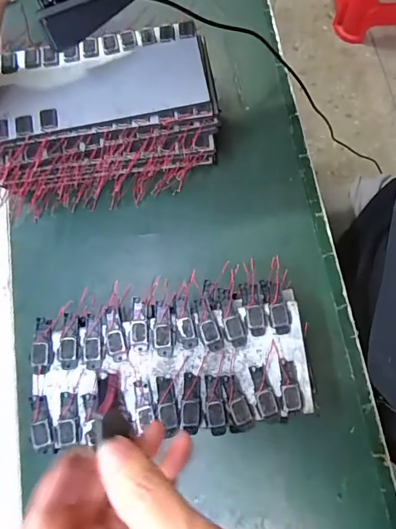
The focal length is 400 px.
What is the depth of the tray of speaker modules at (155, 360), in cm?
29.9
